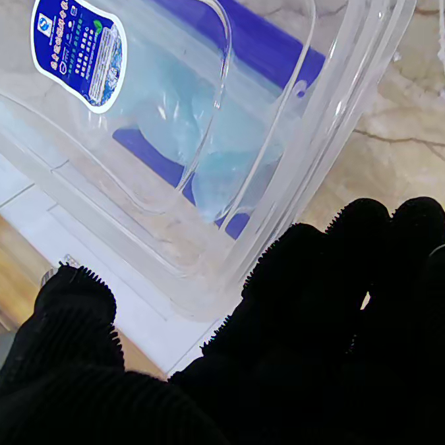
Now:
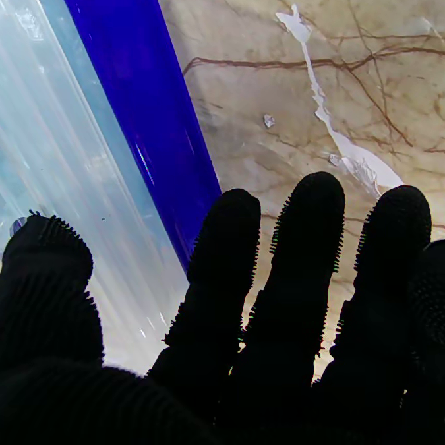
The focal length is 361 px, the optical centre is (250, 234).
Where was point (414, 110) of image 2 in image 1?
out of view
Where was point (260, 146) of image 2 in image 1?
[384, 77]
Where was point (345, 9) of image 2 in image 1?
out of view
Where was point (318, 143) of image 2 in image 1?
[433, 78]
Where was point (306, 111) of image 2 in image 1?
[429, 51]
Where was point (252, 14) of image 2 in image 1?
out of view
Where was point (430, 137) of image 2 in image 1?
out of view
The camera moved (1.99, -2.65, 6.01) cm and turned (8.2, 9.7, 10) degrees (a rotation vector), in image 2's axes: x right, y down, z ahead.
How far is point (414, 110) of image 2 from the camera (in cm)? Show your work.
Same point in image 1: out of view, so can't triangulate
Depth ≈ 11.9 cm
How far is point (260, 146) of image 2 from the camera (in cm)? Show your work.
Same point in image 1: (384, 77)
Lens distortion: small
Corrected for the turn = (384, 77) rotated by (-8.2, -9.7, -10) degrees = (291, 126)
Shift in x = 291 - 260 = 31 px
Pixels from centre = 291 - 250 = 41 px
Depth = (focal length * move right - pixels from centre * move ahead) / shift = (361 * 1.99 - 41 * 6.01) / 31 = (718.39 - 246.41) / 31 = 471.98 / 31 = 15.2 cm
